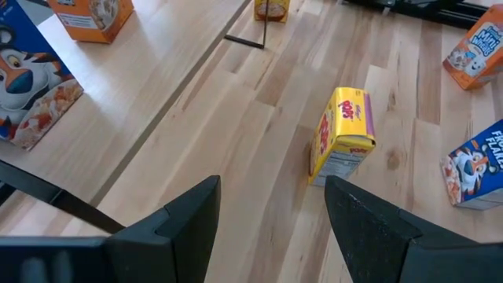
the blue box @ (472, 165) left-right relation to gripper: right
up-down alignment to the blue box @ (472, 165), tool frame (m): down 0.081
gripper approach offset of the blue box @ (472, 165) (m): 0.198
